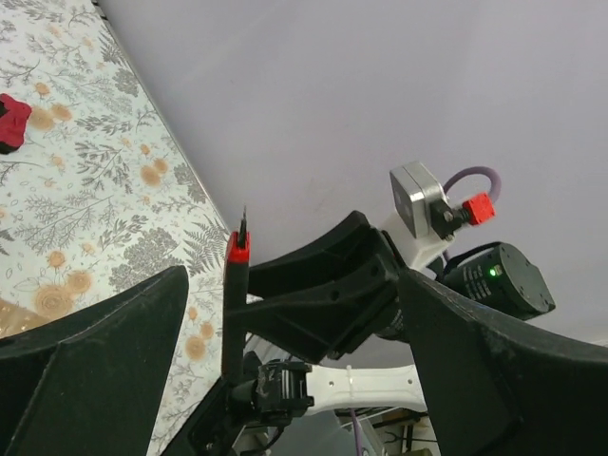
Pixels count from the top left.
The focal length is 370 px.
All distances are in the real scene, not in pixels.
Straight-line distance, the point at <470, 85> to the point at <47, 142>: 63 centimeters.
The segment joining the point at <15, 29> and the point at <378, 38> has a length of 55 centimeters.
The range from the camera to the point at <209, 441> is 53 centimeters.
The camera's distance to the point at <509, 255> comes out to 28 centimeters.
